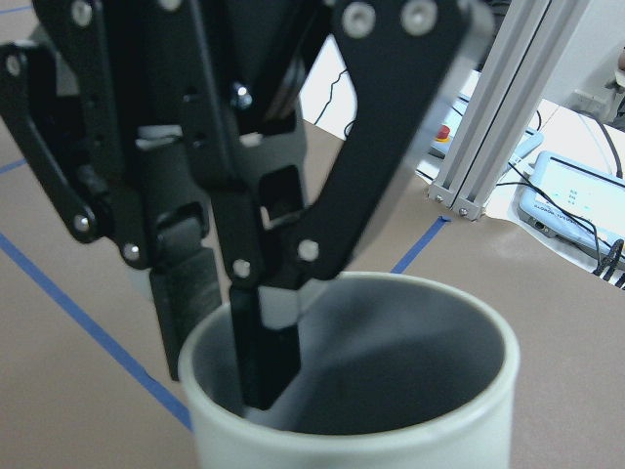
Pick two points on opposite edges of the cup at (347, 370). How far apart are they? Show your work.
Physical size ≈ 8.3 cm
Edges: (179, 370), (517, 370)
Size in pixels = 517 - 179 = 338 px
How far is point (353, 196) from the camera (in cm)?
8.9
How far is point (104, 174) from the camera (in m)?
0.114
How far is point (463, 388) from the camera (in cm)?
13.9
